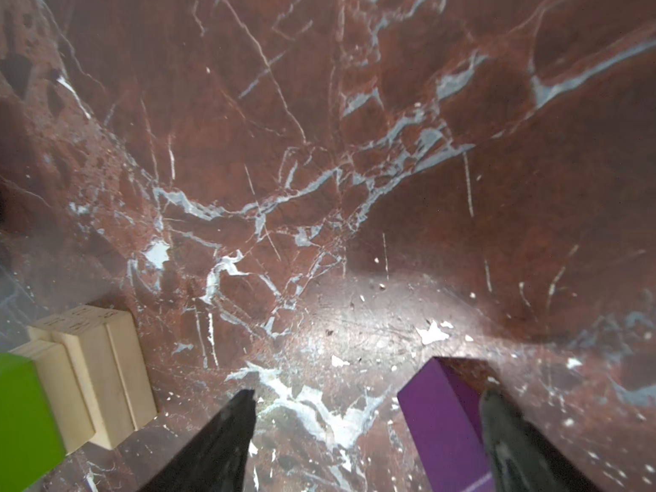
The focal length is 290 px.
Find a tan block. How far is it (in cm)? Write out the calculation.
Position in the image: (48, 355)
Endpoints: (32, 341), (88, 440)
Apparent size = √((88 - 32)² + (440 - 341)²) = 114 px
Physical size ≈ 6.5 cm
Depth = focal length × physical size / apparent size = 290 × 6.5 / 114 = 16.5 cm
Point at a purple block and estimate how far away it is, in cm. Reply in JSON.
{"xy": [439, 401], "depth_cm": 11.6}
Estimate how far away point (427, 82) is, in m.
0.10
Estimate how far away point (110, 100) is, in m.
0.15
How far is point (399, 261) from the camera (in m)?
0.12
